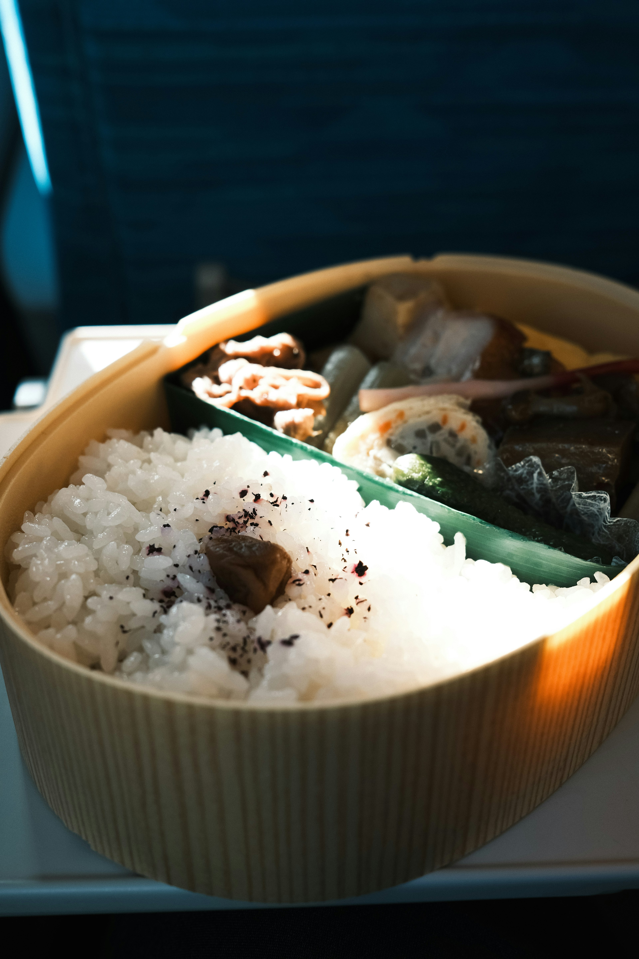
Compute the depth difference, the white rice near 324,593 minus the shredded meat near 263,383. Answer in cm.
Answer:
-5 centimetres
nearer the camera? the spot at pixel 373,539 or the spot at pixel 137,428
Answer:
the spot at pixel 373,539
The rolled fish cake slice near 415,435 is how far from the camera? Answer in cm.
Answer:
29 centimetres
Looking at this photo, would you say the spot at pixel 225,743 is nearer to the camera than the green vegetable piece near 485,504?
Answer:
yes
